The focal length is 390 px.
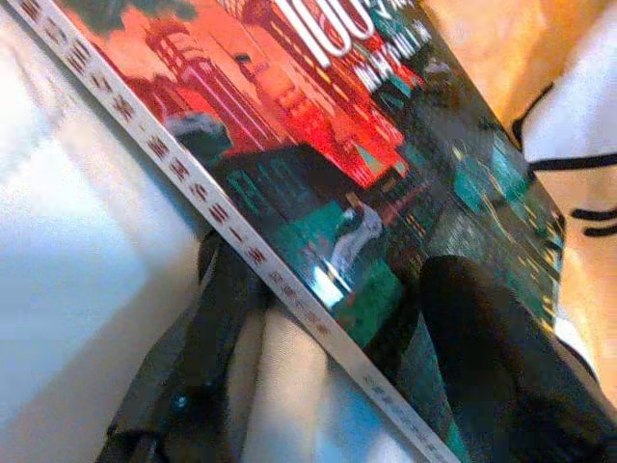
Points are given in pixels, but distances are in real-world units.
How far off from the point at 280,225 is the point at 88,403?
4.8cm

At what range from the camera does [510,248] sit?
14.8cm

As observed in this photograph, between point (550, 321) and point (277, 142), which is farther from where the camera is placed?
point (550, 321)

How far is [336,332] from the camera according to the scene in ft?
0.271

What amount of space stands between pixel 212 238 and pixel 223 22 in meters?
0.049

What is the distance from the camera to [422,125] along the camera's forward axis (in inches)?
5.27

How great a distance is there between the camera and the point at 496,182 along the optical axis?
15.9cm

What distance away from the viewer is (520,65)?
18.6cm

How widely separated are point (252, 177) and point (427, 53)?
117mm

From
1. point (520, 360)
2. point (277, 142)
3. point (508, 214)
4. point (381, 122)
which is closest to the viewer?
point (520, 360)

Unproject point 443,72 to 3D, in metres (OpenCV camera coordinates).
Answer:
(0.056, -0.067, 0.164)

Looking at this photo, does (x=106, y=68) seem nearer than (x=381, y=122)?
Yes

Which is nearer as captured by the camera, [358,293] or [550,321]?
[358,293]

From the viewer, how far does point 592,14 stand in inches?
7.19

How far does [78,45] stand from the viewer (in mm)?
70

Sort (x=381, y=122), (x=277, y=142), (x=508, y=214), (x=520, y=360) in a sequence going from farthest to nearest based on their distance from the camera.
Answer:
(x=508, y=214)
(x=381, y=122)
(x=277, y=142)
(x=520, y=360)

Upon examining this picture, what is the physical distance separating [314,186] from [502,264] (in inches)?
3.44

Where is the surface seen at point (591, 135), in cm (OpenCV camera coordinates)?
(13.2, -4.6, 18.3)

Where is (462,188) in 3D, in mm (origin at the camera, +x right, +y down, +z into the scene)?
(53, -15, 138)

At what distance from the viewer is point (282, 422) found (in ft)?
0.268

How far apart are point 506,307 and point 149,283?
70mm

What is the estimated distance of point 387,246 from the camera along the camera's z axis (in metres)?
0.101

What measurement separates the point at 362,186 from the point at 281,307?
0.037 metres
